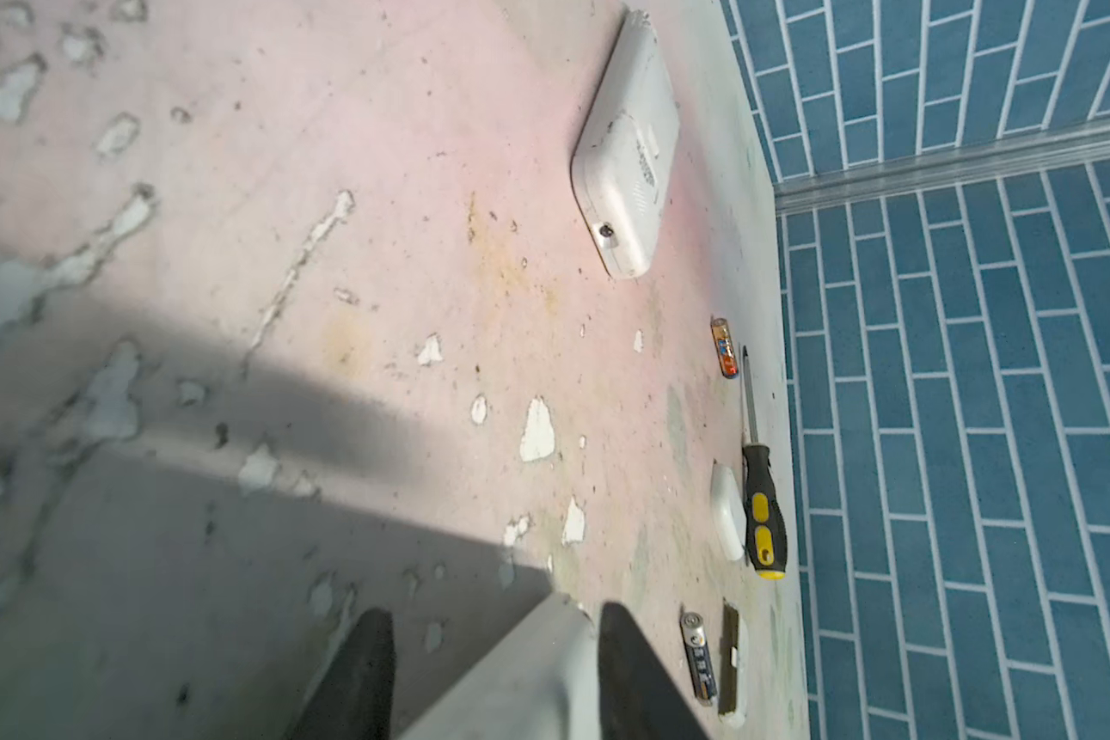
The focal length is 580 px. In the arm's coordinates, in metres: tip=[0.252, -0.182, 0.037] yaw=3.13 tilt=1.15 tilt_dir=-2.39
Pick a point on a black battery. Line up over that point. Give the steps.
Black battery: pixel (696, 658)
Going straight down, the gripper lands at: (358, 607)
Offset right in the picture ≈ 0.212 m
Offset up in the picture ≈ -0.066 m
Picture right, in the arm's axes = (cos(yaw), sin(yaw)) = (cos(3.13), sin(3.13)) = (-1.000, 0.012)
Picture up, in the arm's axes = (-sin(yaw), cos(yaw)) = (-0.012, -1.000)
Move = offset right * picture right + offset up * picture up = 0.212 * (-1.000, 0.012) + (-0.066) * (-0.012, -1.000) = (-0.211, 0.069) m
New position = tip + move = (0.252, -0.182) + (-0.211, 0.069) = (0.041, -0.113) m
Length of the move = sqrt((-0.211)^2 + 0.069^2) = 0.222 m
Lined up to begin with (within 0.02 m)? 0.222 >= 0.02, so no
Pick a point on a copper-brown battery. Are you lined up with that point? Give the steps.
Copper-brown battery: pixel (725, 349)
Going straight down, the gripper lands at: (358, 607)
Offset right in the picture ≈ 0.329 m
Offset up in the picture ≈ 0.081 m
Picture right, in the arm's axes = (cos(yaw), sin(yaw)) = (cos(3.13), sin(3.13)) = (-1.000, 0.012)
Picture up, in the arm's axes = (-sin(yaw), cos(yaw)) = (-0.012, -1.000)
Move = offset right * picture right + offset up * picture up = 0.329 * (-1.000, 0.012) + 0.081 * (-0.012, -1.000) = (-0.330, -0.077) m
New position = tip + move = (0.252, -0.182) + (-0.330, -0.077) = (-0.078, -0.259) m
Length of the move = sqrt((-0.330)^2 + (-0.077)^2) = 0.339 m
Lined up (within 0.02 m)? 0.339 >= 0.02, so no
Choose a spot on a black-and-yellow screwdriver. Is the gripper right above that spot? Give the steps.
Black-and-yellow screwdriver: pixel (759, 510)
Going straight down, the gripper lands at: (358, 607)
Offset right in the picture ≈ 0.374 m
Offset up in the picture ≈ -0.021 m (as if seen from straight overhead; perspective puts the point's pixel above the landing spot)
Picture right, in the arm's axes = (cos(yaw), sin(yaw)) = (cos(3.13), sin(3.13)) = (-1.000, 0.012)
Picture up, in the arm's axes = (-sin(yaw), cos(yaw)) = (-0.012, -1.000)
Move = offset right * picture right + offset up * picture up = 0.374 * (-1.000, 0.012) + (-0.021) * (-0.012, -1.000) = (-0.374, 0.025) m
New position = tip + move = (0.252, -0.182) + (-0.374, 0.025) = (-0.122, -0.157) m
Length of the move = sqrt((-0.374)^2 + 0.025^2) = 0.375 m
Lined up (within 0.02 m)? 0.375 >= 0.02, so no
